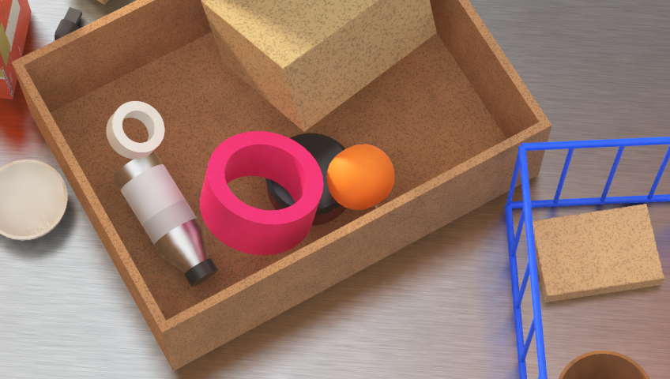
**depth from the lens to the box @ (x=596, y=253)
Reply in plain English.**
Roughly 1.74 meters from the viewpoint.

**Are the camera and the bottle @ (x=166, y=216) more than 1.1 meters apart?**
yes

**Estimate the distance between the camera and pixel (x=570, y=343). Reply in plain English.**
Estimated at 1.73 meters.

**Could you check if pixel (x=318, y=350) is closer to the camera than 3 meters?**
yes

